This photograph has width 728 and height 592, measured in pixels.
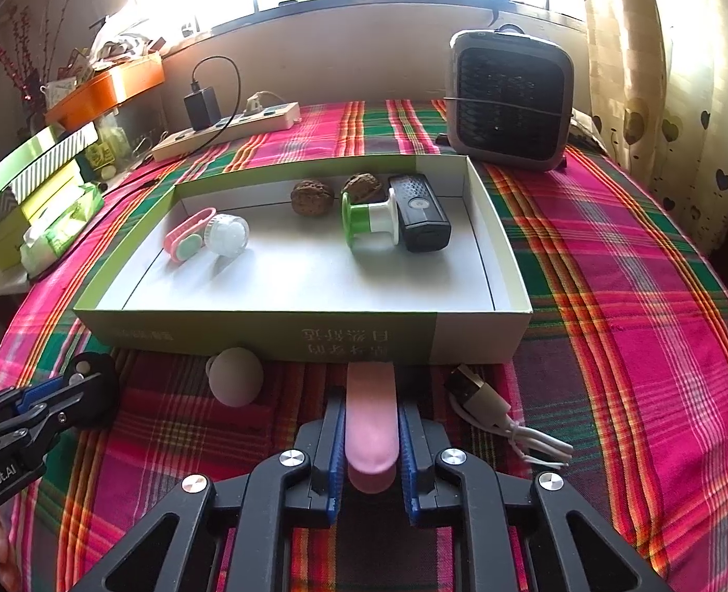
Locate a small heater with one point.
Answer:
(511, 107)

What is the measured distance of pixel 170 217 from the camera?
22.5 centimetres

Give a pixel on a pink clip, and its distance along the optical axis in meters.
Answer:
[188,235], 0.200 meters

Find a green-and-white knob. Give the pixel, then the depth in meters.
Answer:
(370, 222), 0.176 meters

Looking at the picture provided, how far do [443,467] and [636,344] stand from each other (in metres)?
0.142

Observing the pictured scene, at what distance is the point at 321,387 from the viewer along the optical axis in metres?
0.133

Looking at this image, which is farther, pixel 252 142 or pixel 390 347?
pixel 252 142

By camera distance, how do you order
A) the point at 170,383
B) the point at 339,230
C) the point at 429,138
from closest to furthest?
the point at 170,383, the point at 339,230, the point at 429,138

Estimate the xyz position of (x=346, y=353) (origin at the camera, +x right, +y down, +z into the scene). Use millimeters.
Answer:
(-7, 23, 129)

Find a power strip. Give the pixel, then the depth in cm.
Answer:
[231,131], 39.9 cm

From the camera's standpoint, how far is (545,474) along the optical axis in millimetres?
62

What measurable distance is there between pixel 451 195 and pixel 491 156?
8.4 centimetres

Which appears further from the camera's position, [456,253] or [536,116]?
[536,116]

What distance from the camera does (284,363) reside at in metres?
0.142

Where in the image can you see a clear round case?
(227, 235)

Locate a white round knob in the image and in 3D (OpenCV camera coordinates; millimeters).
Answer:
(238, 375), at (-51, 31, 119)

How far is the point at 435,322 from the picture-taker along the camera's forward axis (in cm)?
11.1

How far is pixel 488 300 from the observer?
154mm

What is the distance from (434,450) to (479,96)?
271 mm

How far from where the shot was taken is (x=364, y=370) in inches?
4.55

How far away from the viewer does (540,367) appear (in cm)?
12.8

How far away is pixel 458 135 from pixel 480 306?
0.188 metres

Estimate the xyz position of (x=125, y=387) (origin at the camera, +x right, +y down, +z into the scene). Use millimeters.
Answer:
(-134, 49, 138)
